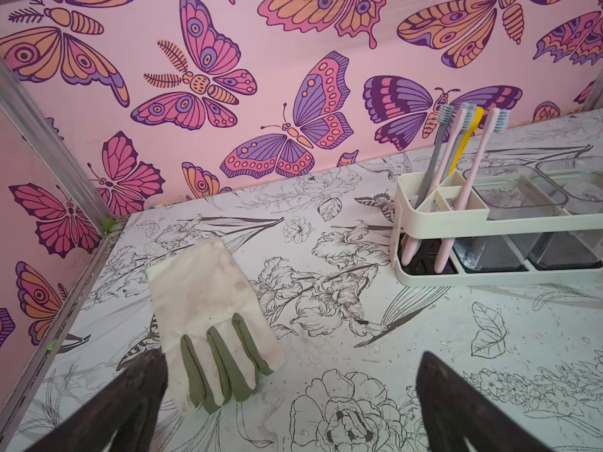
The point at (x=286, y=50) is how far from the floral line-drawing tabletop located at (x=371, y=336), in centimeters? A rough figure will do. Return JSON.
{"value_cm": 47}
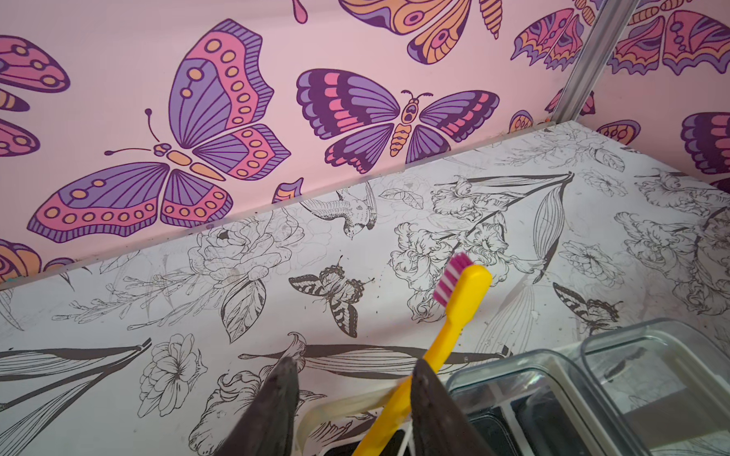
The yellow toothbrush located at (x=452, y=316) is how far from the point at (x=173, y=11), in centimeters? A rough figure will do. Return JSON.
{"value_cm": 34}
